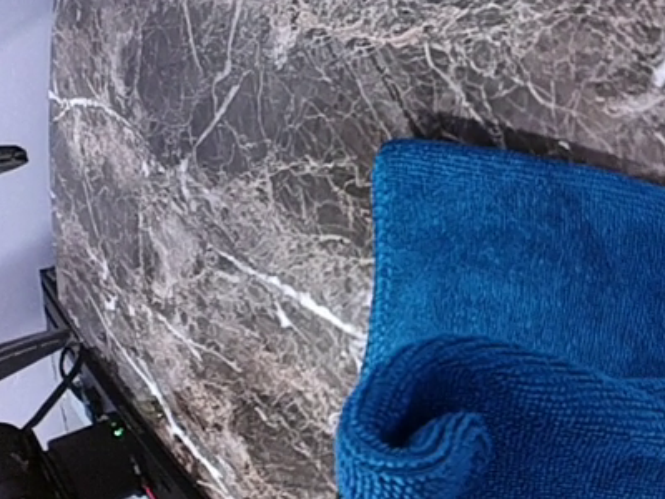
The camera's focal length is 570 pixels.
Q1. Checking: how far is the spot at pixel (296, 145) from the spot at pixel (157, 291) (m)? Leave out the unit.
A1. 0.157

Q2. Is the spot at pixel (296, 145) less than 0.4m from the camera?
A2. yes

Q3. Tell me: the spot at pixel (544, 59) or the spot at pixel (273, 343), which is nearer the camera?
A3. spot at pixel (544, 59)

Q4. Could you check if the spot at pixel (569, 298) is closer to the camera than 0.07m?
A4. no

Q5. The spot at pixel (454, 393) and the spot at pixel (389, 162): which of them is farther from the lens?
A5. spot at pixel (389, 162)

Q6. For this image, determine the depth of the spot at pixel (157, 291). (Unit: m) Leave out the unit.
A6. 0.316

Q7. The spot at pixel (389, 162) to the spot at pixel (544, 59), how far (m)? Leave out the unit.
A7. 0.051

